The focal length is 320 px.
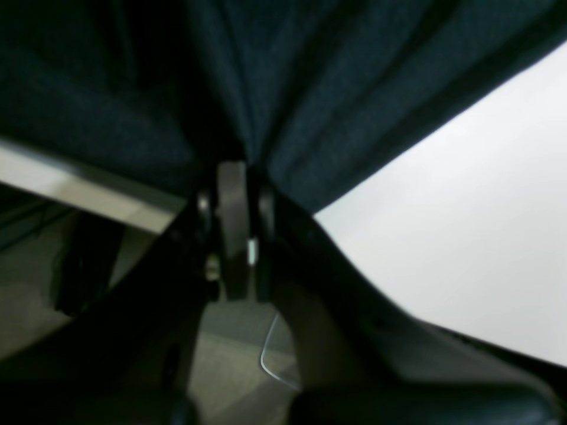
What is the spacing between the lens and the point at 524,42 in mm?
142

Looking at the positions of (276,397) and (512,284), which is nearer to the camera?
(512,284)

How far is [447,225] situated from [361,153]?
0.061 m

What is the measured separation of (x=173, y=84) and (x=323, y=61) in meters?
0.057

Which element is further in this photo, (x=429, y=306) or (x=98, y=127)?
(x=429, y=306)

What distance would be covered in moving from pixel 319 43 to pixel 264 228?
3.16 inches

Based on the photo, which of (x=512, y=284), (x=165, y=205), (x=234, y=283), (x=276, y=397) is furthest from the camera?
(x=276, y=397)

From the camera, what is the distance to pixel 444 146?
0.497 feet

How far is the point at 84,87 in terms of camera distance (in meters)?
0.110

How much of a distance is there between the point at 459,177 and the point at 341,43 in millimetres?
82

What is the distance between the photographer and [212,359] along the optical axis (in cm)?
101.4

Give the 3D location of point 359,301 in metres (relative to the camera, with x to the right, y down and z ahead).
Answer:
(0.014, 0.017, 0.062)

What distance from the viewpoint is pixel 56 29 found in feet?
0.342

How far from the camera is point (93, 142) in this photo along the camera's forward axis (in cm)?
11.2

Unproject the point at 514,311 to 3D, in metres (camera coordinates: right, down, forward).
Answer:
(0.121, 0.052, 0.185)

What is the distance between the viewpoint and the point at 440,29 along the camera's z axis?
0.430 feet

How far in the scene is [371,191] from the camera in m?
0.147

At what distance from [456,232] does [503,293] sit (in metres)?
0.048

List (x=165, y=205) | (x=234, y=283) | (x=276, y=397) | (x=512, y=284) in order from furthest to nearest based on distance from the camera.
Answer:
(x=276, y=397) > (x=512, y=284) > (x=165, y=205) > (x=234, y=283)

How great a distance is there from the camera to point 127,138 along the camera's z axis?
11.5 cm

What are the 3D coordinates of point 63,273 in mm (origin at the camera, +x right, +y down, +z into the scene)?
(-575, 159, 783)

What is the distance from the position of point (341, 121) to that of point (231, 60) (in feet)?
0.158

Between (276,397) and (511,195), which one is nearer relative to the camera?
(511,195)
